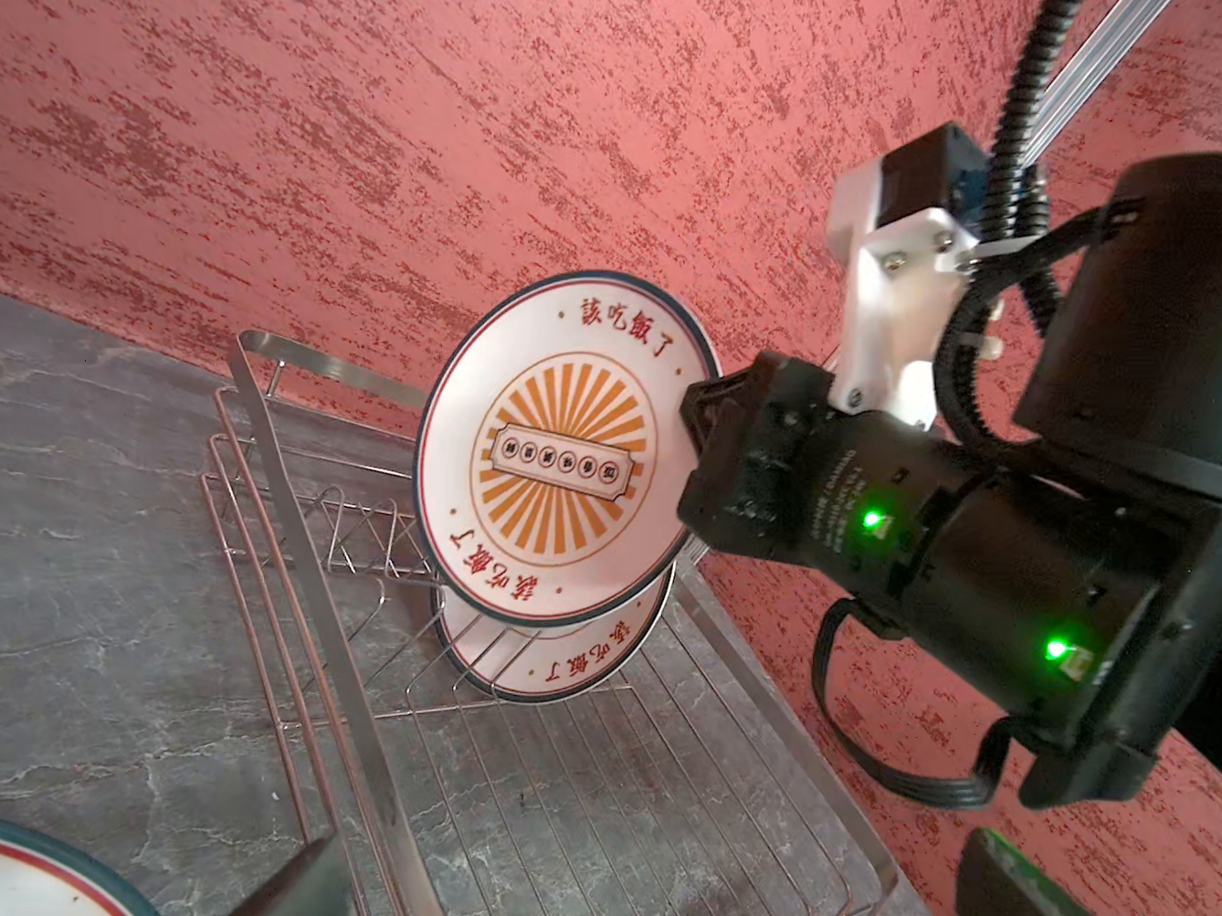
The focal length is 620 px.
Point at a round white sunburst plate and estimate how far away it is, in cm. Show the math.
Location: (553, 445)
Edge pixels: (523, 625), (595, 272)
Size in pixels = sqrt((595 - 523)**2 + (625 - 272)**2) = 360 px
Physical size ~ 17.9 cm
Depth = focal length * physical size / size in pixels = 620 * 17.9 / 360 = 30.8 cm
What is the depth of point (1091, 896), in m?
0.609
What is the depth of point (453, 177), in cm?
50.8
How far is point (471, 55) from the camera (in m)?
0.461
